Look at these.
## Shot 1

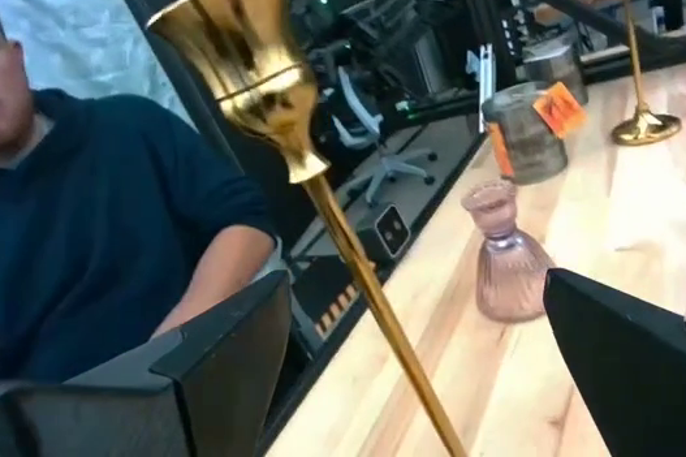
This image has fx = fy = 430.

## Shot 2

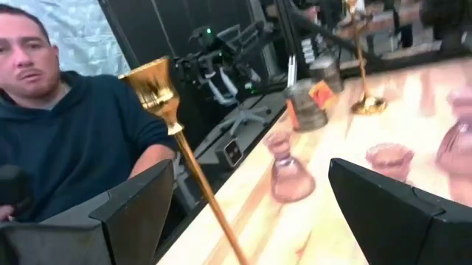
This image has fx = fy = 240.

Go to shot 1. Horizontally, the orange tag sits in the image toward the right.
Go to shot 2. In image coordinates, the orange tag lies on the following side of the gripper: right.
